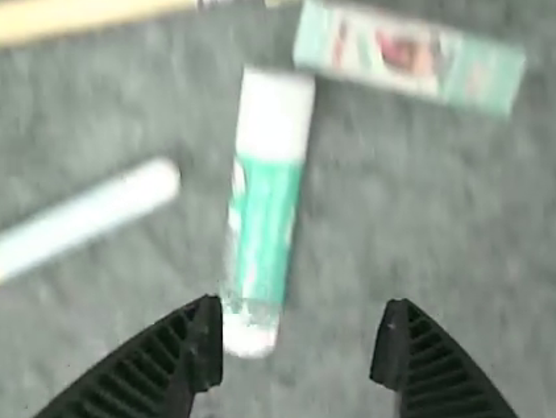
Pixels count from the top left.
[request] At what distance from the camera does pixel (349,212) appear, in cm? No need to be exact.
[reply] 18
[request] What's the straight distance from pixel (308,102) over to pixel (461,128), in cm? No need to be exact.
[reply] 5
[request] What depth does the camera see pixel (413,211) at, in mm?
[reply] 184
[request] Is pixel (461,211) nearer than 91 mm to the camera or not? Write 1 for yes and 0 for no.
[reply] 0
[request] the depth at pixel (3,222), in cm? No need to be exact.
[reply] 19
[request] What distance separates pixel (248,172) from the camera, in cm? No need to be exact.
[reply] 17
